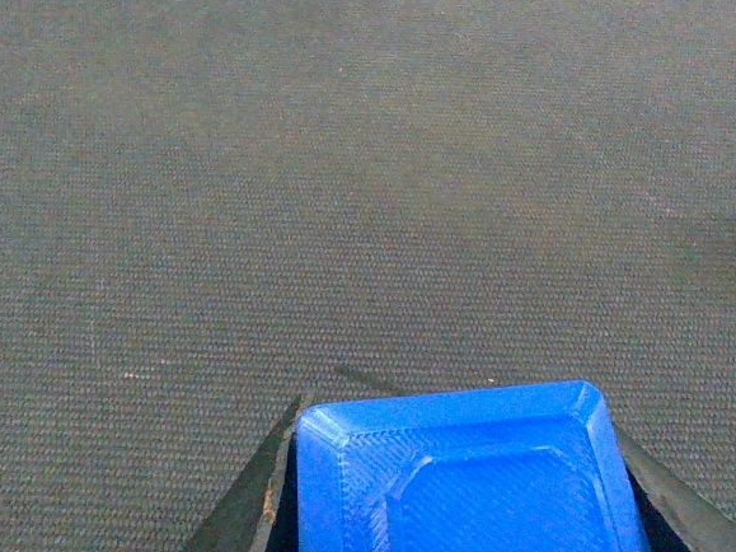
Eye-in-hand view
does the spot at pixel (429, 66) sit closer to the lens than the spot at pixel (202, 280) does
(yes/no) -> No.
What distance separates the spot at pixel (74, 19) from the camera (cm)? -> 25.0
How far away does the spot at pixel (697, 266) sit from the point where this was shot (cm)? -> 16.3
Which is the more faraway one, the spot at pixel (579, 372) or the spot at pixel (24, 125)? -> spot at pixel (24, 125)
